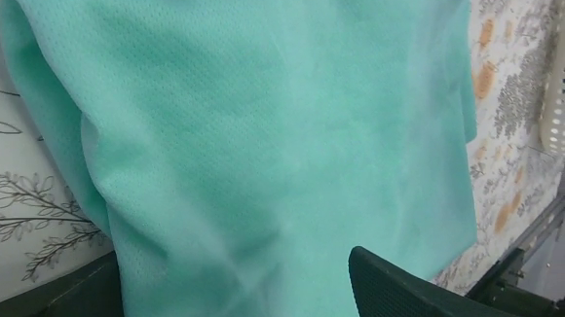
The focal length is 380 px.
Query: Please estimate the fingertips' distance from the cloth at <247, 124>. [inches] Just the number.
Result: 1.9
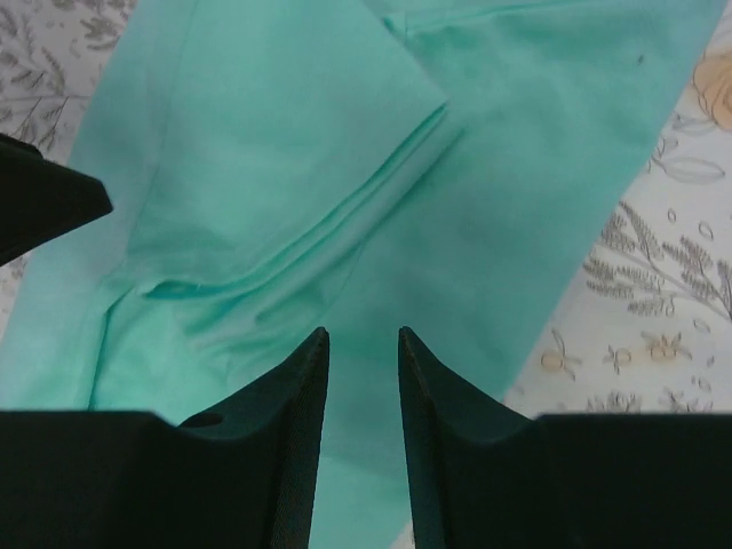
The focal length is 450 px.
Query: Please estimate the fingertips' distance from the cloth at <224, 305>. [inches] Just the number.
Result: 3.1
